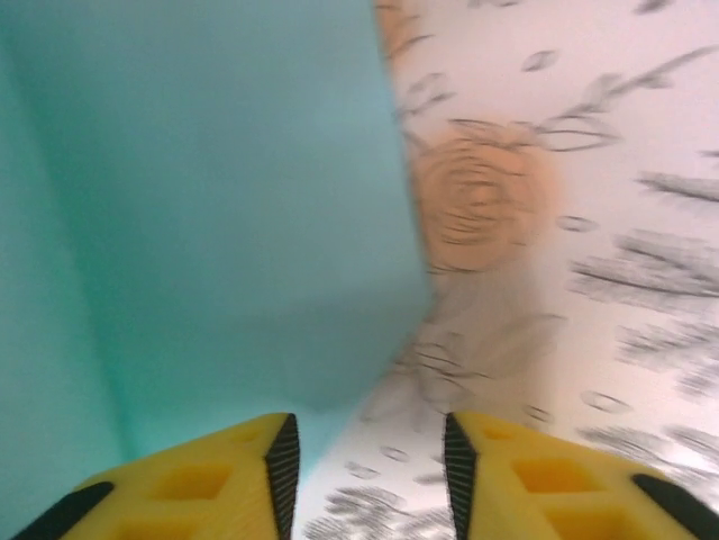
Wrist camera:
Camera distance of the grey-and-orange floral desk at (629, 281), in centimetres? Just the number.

8.1

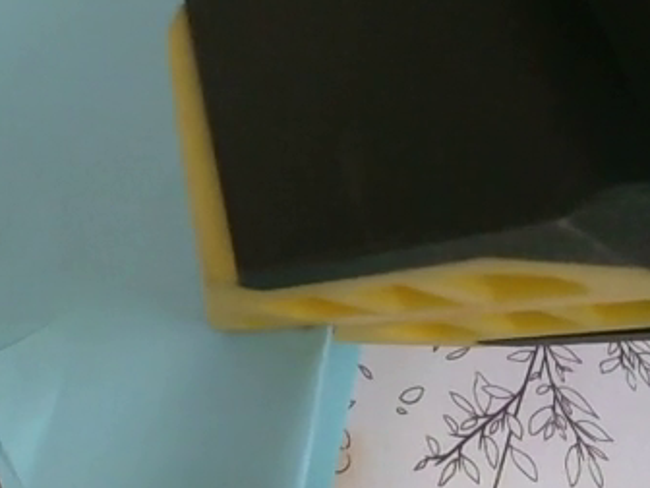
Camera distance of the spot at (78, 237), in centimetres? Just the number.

13.8

